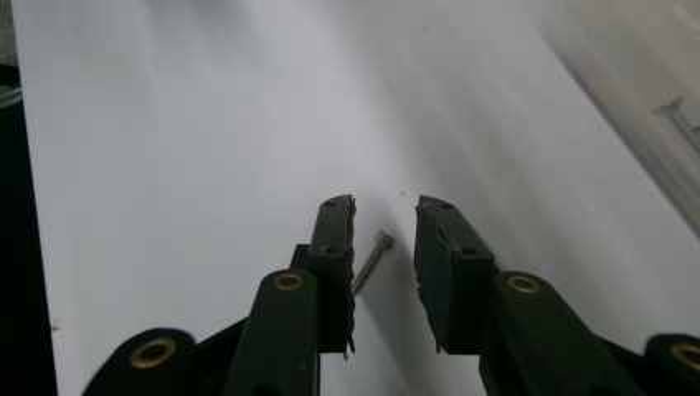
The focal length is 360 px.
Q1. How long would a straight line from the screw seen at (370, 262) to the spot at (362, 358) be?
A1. about 1.2 inches

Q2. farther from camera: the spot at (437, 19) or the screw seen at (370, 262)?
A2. the spot at (437, 19)

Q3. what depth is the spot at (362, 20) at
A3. about 6.1 inches

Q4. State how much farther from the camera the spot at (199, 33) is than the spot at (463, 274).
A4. about 3.6 inches

